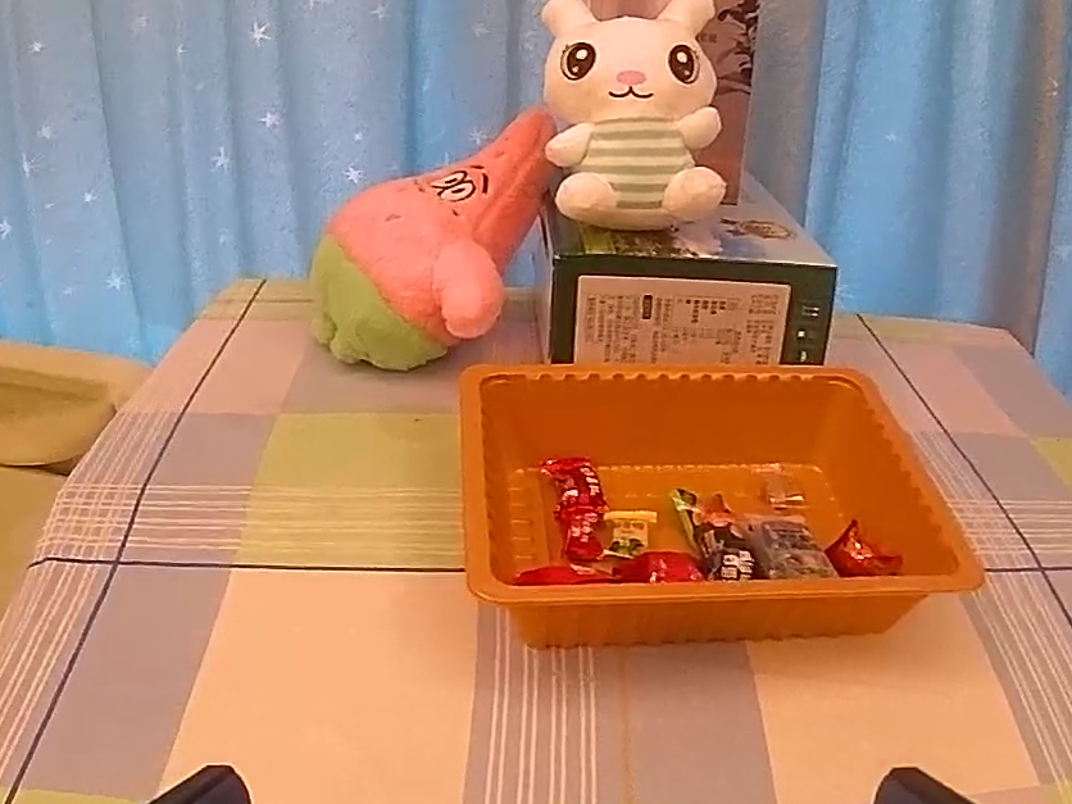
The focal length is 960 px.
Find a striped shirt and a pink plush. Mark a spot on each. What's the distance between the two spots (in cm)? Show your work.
Striped shirt: at (627, 151), depth ≈ 61.3 cm
Pink plush: at (407, 273), depth ≈ 67.5 cm
Difference across the image ≈ 17.2 cm
Depth difference = 67.5 - 61.3 = 6.2 cm
Total distance = sqrt(difference across the image^2 + depth difference^2) = sqrt(17.2^2 + 6.2^2) = 18.3 cm
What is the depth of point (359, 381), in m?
0.717
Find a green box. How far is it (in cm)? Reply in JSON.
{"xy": [727, 290], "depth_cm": 64.0}
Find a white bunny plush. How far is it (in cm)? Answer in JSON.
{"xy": [627, 82], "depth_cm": 59.5}
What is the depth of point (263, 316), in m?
0.811
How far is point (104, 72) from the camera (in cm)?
99.8
